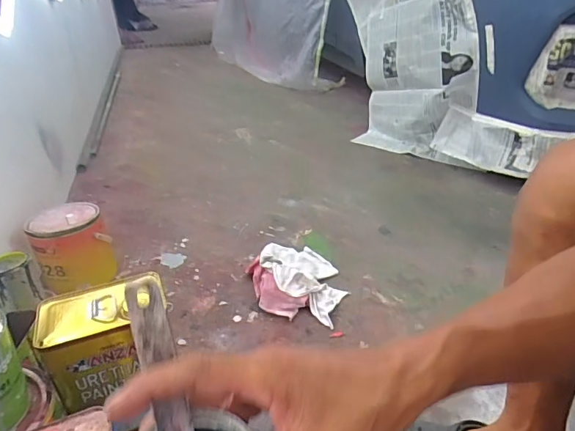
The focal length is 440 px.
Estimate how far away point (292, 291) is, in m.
0.95
